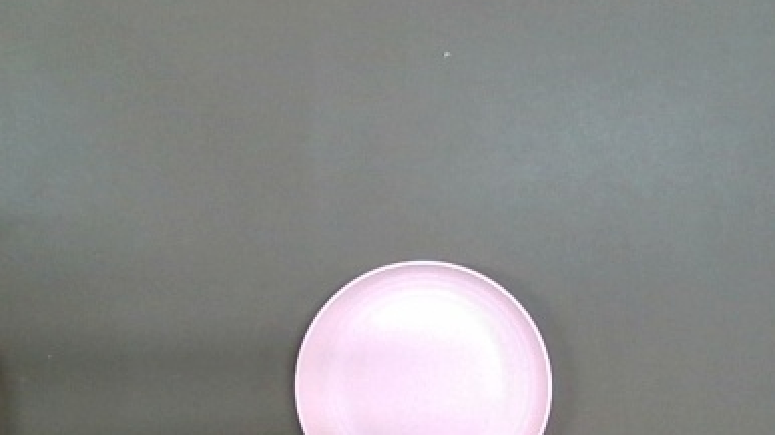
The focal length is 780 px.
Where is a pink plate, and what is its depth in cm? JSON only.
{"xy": [424, 387], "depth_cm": 61.1}
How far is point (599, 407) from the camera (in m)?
0.618
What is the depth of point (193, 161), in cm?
60.6
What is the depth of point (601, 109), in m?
0.598
